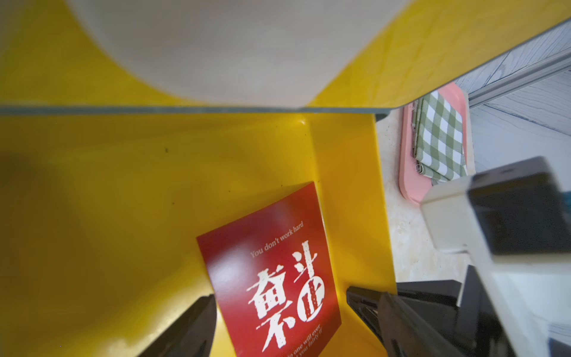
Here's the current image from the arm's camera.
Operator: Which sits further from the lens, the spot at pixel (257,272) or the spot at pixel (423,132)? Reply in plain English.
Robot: Looks like the spot at pixel (423,132).
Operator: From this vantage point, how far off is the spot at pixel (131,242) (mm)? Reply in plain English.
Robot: Around 95 millimeters.
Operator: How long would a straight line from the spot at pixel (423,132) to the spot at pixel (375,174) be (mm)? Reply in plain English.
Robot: Approximately 325 millimeters.
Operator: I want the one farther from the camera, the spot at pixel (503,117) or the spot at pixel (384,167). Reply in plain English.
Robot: The spot at pixel (503,117) is deeper.
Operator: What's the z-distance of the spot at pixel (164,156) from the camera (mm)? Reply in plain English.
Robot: 103 millimeters, roughly.
